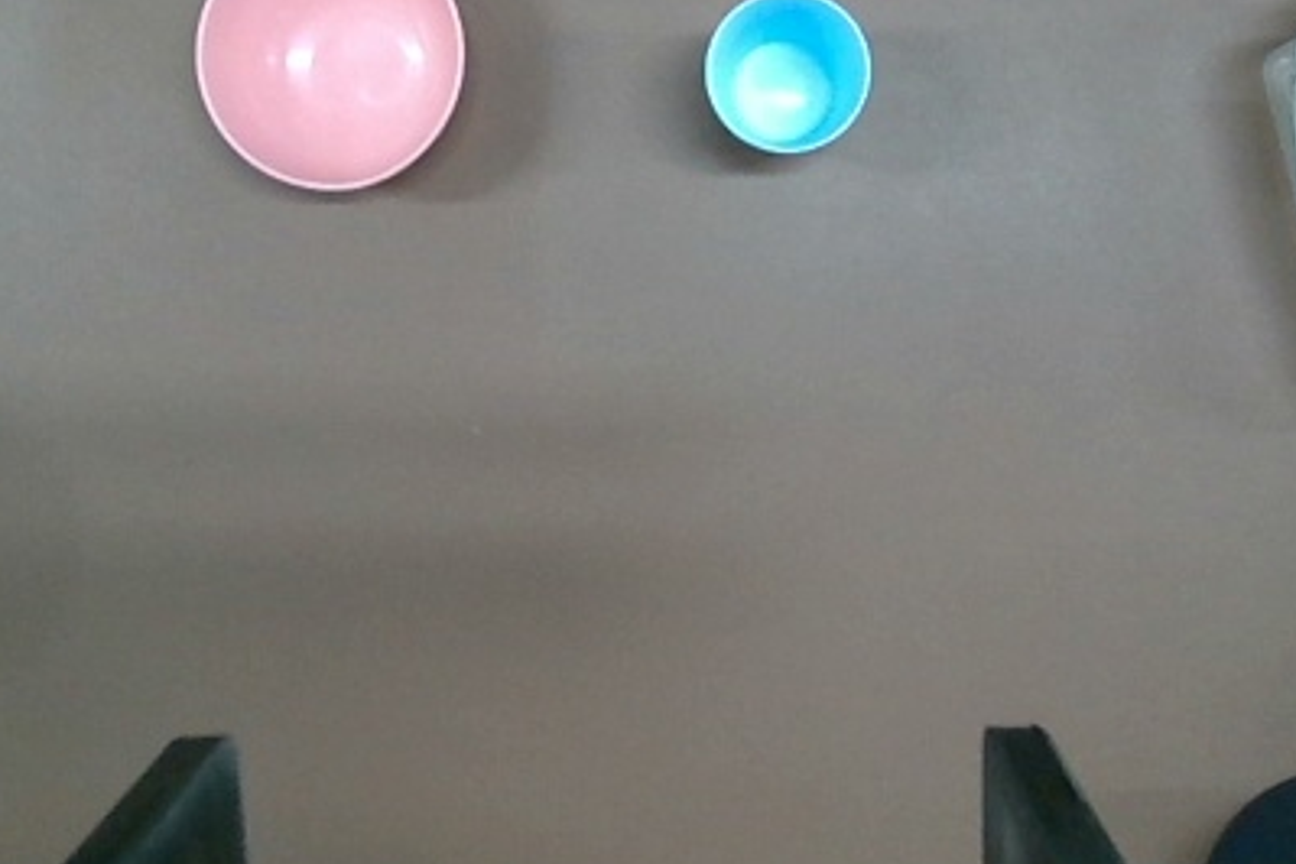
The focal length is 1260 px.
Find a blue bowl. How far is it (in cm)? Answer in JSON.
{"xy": [790, 56], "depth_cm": 65.4}
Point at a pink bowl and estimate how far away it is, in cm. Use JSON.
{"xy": [326, 47], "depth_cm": 65.7}
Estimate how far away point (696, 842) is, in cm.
67.6
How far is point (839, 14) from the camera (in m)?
0.616
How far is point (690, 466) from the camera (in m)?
0.671
